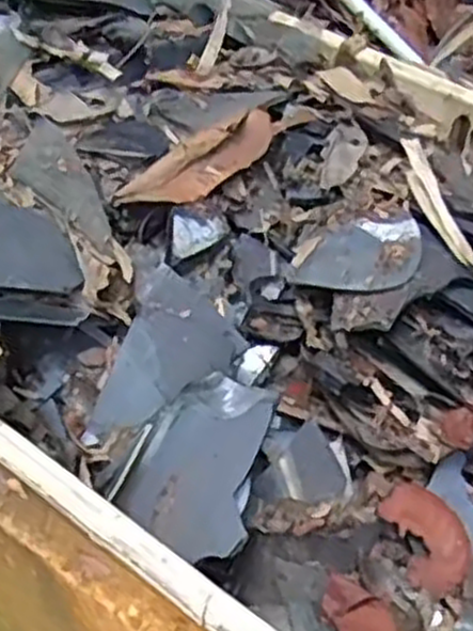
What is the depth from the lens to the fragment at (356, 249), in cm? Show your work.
Edge pixels: (293, 266), (421, 258)
True size across the view ≈ 9.9 cm
Size in pixels = √((421 − 293)² + (266 − 258)²) = 128 px
Focal length ≈ 830 px
Distance = focal length × true size / size in pixels = 830 × 9.9 / 128 = 64.2 cm
